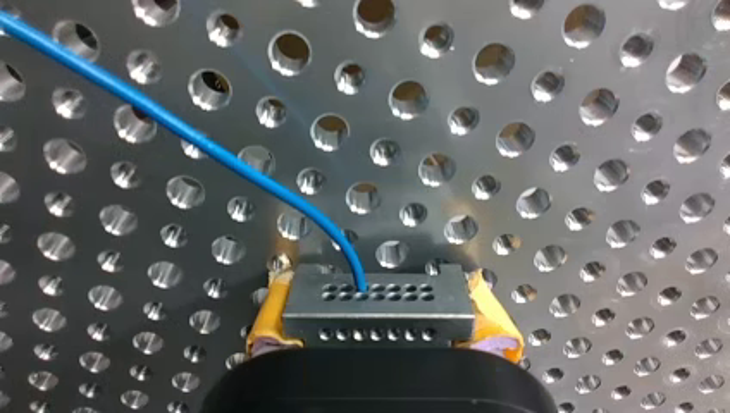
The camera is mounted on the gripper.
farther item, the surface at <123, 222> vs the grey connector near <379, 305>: The surface at <123, 222>.
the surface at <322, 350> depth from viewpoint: 0.089 m.
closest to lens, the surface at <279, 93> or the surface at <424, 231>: The surface at <279, 93>.
